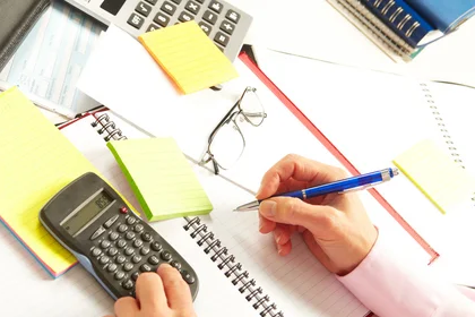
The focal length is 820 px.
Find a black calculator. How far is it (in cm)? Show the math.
Location: (109, 237)
Edges: (53, 197), (193, 298)
Size in the image = sqrt((193 - 53)**2 + (298 - 197)**2) = 173 px
Physical size ~ 13.5 cm
Depth = focal length * physical size / size in the image = 820 * 13.5 / 173 = 64.0 cm
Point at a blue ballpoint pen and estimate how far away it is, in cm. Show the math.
Location: (333, 187)
Edges: (235, 208), (398, 173)
Size in the image = sqrt((398 - 235)**2 + (208 - 173)**2) = 167 px
Physical size ~ 13.8 cm
Depth = focal length * physical size / size in the image = 820 * 13.8 / 167 = 67.8 cm
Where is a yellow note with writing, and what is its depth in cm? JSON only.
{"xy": [14, 166], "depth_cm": 65.2}
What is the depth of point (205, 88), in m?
0.771
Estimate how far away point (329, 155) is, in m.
0.783
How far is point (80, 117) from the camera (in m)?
0.711
